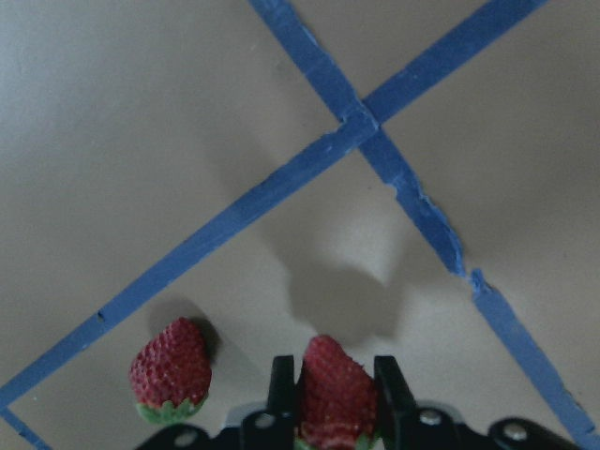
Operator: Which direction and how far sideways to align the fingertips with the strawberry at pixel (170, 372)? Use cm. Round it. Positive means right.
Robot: -6
